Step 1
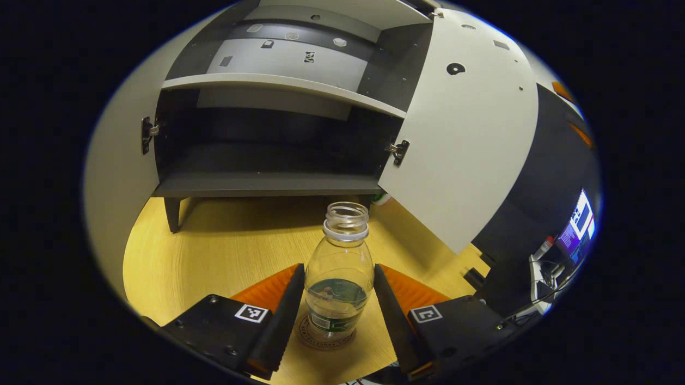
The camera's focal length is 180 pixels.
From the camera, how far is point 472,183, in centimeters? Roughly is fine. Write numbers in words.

twenty centimetres

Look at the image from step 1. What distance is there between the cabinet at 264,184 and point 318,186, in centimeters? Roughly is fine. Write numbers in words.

nine centimetres

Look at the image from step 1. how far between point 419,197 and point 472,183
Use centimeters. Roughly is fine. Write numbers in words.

ten centimetres

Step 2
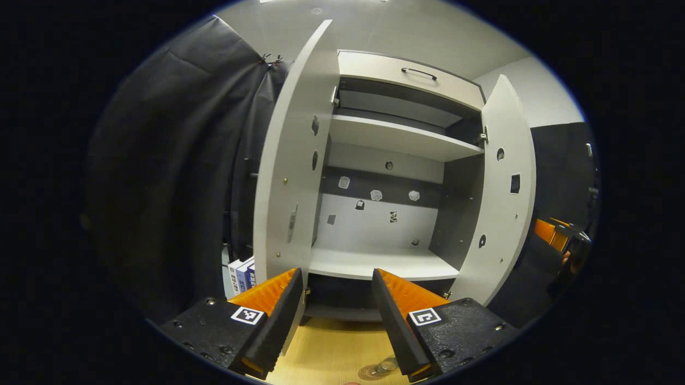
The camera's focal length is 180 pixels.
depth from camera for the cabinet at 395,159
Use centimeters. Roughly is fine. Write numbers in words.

sixty-five centimetres

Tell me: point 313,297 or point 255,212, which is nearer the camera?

point 255,212

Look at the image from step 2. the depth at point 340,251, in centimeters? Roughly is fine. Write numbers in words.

fifty-three centimetres

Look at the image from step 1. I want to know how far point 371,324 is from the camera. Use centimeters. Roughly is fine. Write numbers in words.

eighteen centimetres

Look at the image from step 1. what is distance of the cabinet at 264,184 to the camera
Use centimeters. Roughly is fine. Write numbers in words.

twenty-six centimetres

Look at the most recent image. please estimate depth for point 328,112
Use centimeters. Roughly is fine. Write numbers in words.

thirty-two centimetres

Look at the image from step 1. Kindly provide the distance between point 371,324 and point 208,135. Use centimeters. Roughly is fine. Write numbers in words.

sixty-one centimetres

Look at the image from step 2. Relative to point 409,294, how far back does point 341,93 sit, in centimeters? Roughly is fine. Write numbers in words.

forty-one centimetres

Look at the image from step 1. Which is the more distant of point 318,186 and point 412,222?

point 412,222

